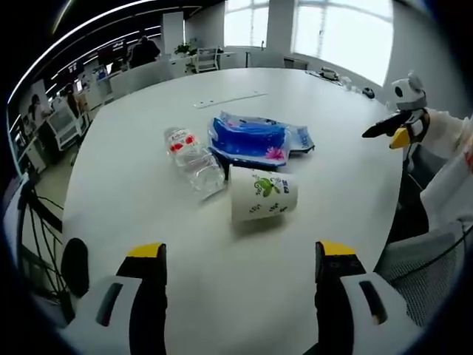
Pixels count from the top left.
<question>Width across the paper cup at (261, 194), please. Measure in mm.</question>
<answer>55</answer>
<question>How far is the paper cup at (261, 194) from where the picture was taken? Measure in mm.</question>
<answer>171</answer>
